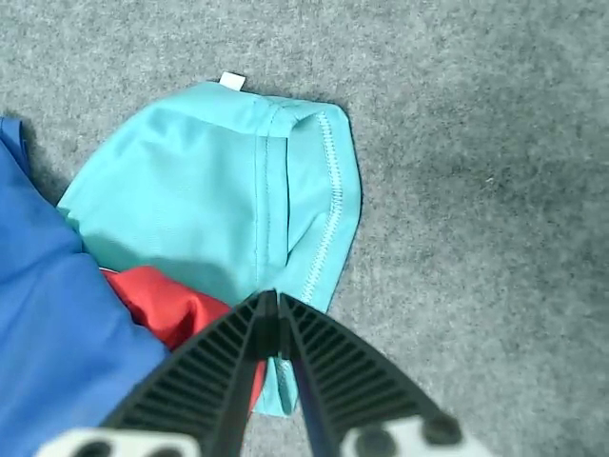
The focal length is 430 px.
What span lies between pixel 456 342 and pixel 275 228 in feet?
0.354

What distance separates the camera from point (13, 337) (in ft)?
0.647

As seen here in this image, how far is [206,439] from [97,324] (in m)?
0.130

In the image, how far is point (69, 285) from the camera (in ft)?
0.641

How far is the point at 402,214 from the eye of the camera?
0.217 m

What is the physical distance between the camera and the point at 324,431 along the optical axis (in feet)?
0.267

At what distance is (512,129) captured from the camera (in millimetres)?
208

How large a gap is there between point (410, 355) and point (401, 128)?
0.115 meters

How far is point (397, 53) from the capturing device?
0.681 feet

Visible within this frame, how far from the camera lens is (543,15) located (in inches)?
7.91

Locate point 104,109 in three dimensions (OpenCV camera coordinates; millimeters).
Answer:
(-104, -62, 235)

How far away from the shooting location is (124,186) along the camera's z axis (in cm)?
22.0

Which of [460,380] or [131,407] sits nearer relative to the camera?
[131,407]

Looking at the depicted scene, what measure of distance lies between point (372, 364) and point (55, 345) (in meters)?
0.156

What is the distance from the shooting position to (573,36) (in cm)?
20.1

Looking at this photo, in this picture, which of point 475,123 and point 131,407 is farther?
point 475,123

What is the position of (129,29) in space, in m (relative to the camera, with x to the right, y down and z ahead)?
(-0.089, -0.103, 0.232)

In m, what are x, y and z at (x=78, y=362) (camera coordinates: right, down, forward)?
(-0.093, 0.059, 0.186)

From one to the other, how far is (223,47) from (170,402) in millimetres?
182

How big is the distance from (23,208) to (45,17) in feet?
0.356

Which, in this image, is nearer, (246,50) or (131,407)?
(131,407)
